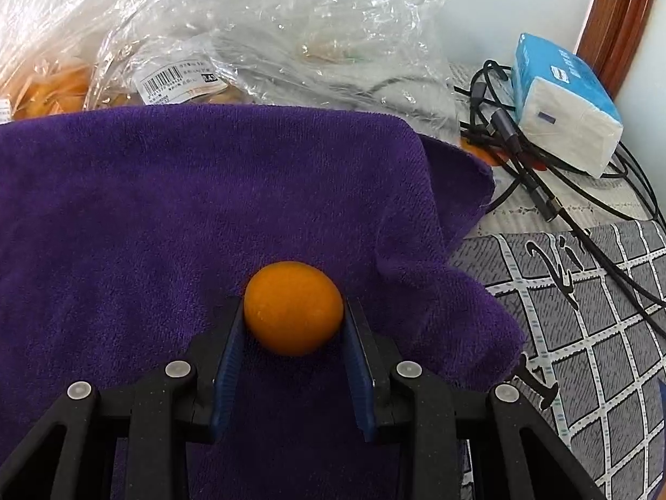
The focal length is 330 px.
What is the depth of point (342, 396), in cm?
10.8
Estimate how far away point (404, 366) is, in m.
0.076
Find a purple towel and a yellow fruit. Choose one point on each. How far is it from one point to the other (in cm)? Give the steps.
Purple towel: pixel (102, 231), depth ≈ 14.9 cm
Yellow fruit: pixel (293, 306), depth ≈ 10.1 cm
Difference in the image plane ≈ 9.9 cm
Depth difference = 14.9 − 10.1 = 4.8 cm
Straight-line distance = √(difference in the image plane² + depth difference²) = √(9.9² + 4.8²) = 11.0 cm
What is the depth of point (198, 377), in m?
0.073
